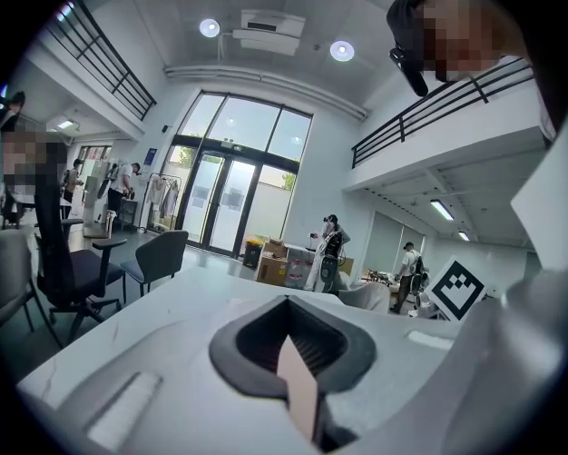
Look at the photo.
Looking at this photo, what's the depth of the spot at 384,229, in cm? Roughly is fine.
342 centimetres.

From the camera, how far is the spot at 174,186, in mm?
That's 2353 millimetres.

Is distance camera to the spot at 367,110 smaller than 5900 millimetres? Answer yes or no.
yes

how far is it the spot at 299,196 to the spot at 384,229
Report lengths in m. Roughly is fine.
The distance is about 2.66 metres.

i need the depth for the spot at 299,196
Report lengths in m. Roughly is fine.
2.97 metres, roughly.

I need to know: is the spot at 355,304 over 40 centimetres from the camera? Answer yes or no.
yes

